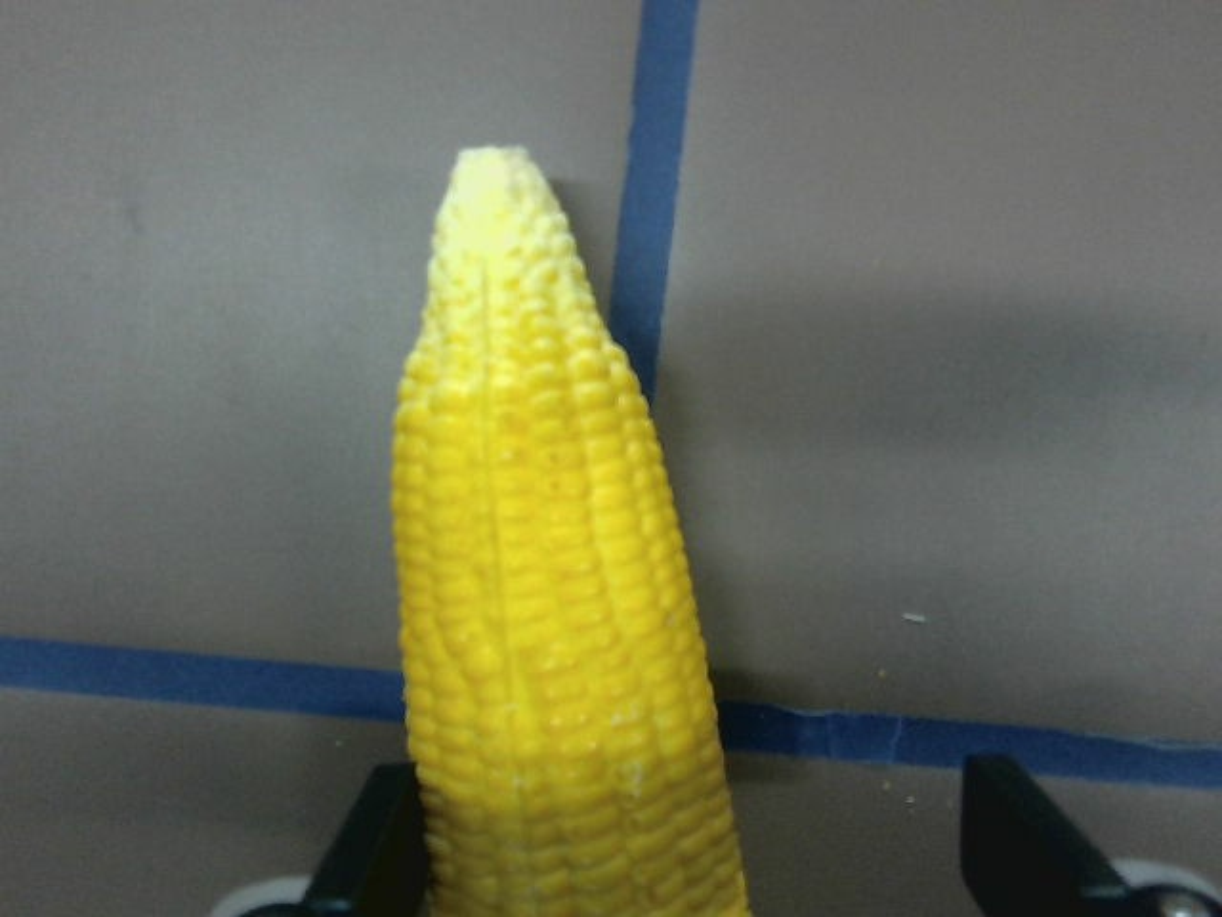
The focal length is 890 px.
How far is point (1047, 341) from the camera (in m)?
0.165
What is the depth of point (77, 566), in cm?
16.4
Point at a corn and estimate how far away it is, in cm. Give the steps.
Pixel: (562, 721)
Opposite edges: (397, 563), (677, 522)
Span in pixels = sqrt((677 - 397)**2 + (563 - 522)**2) = 283 px
Physical span ~ 4.3 cm
Depth = focal length * physical span / span in pixels = 890 * 4.3 / 283 = 13.5 cm
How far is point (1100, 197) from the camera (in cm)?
16.2
